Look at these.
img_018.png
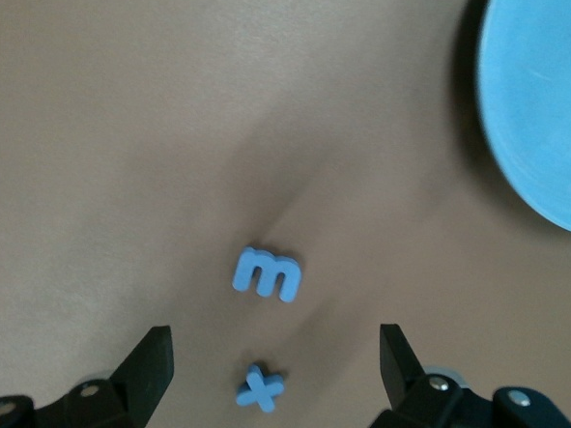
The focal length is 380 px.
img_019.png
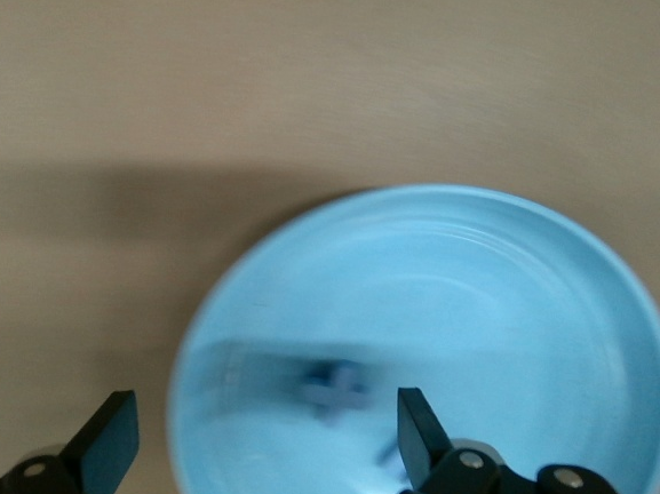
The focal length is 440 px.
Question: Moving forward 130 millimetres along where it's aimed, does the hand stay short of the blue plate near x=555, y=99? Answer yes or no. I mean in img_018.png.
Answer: no

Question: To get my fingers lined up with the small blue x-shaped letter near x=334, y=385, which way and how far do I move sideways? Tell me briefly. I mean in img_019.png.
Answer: About 27 millimetres right.

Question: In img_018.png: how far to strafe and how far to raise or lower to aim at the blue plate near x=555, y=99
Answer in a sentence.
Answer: I'd say 157 millimetres right and 109 millimetres up.

